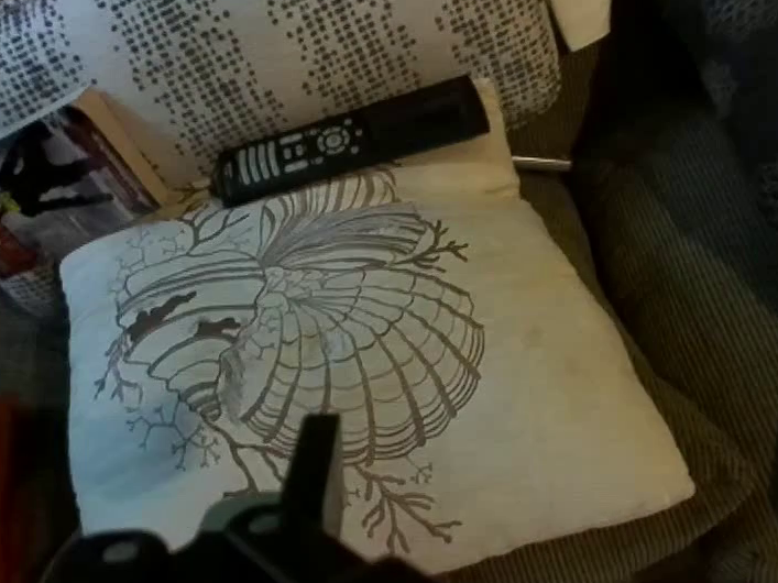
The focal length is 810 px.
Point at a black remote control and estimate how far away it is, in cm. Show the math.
Pixel: (433, 118)
Edges: (211, 186), (481, 102)
Span in pixels = √((481 - 211)² + (186 - 102)²) = 283 px
True span ≈ 23.8 cm
Distance from the camera = focal length × true span / span in pixels = 810 × 23.8 / 283 = 68.1 cm
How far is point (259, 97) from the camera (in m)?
0.657
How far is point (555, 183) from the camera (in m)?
0.852
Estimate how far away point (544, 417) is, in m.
0.532
